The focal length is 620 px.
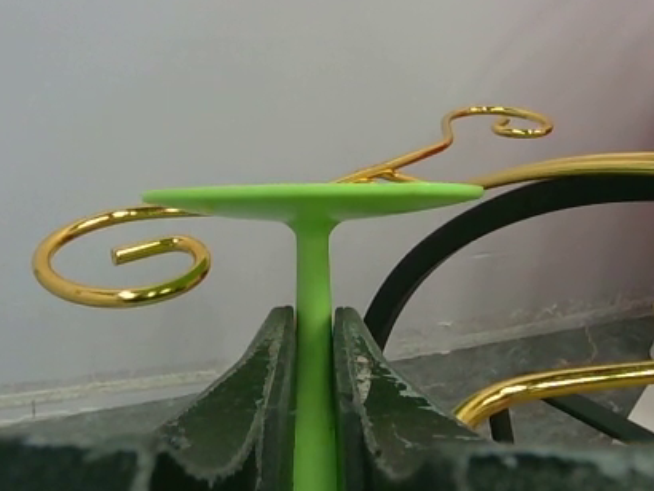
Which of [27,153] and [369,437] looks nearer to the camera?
[369,437]

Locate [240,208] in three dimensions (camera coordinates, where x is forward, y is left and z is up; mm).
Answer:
(133, 19, 8)

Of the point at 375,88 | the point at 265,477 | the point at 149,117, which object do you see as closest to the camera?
the point at 265,477

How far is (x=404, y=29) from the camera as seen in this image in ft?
1.403

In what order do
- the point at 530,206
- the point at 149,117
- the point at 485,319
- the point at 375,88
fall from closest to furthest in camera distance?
the point at 530,206 < the point at 149,117 < the point at 375,88 < the point at 485,319

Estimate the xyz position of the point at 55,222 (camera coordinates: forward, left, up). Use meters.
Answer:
(0.410, 0.180, 0.015)

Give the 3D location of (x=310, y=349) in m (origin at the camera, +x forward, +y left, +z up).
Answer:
(0.132, 0.004, -0.022)

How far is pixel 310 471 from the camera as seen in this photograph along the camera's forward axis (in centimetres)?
12.1

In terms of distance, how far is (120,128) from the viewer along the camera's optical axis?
0.397 meters

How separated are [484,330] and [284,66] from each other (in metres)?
0.313

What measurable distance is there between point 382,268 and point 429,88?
0.148 metres

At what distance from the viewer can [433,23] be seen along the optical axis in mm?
433

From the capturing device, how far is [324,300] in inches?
5.42

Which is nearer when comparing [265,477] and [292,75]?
[265,477]

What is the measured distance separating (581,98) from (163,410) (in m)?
0.413

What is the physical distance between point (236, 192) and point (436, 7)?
1.152 feet

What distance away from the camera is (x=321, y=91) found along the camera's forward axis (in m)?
0.428

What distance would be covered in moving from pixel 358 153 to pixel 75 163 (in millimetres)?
194

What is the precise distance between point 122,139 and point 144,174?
0.028 m

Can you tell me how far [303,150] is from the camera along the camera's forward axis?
1.453 ft

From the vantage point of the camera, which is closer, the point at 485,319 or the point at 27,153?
the point at 27,153

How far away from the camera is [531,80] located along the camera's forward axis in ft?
1.579

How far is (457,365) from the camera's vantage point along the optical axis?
1.802ft
